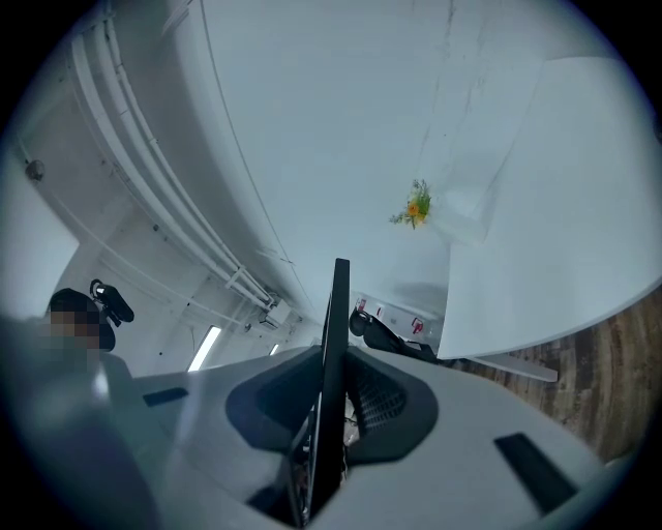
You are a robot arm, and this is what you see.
depth of the point at (332, 162)
A) 1.0 ft
B) 1.5 ft
C) 2.3 ft
D) 0.7 ft
Answer:
C) 2.3 ft
Figure out the depth difference between the point at (232, 311) and the closer point at (371, 127)
A) 8.2 ft
B) 16.4 ft
C) 4.1 ft
Answer:
A) 8.2 ft
Okay, the point at (272, 290) versus the point at (217, 224): which one's closer to the camera?
A) the point at (272, 290)
B) the point at (217, 224)
Answer:
B) the point at (217, 224)
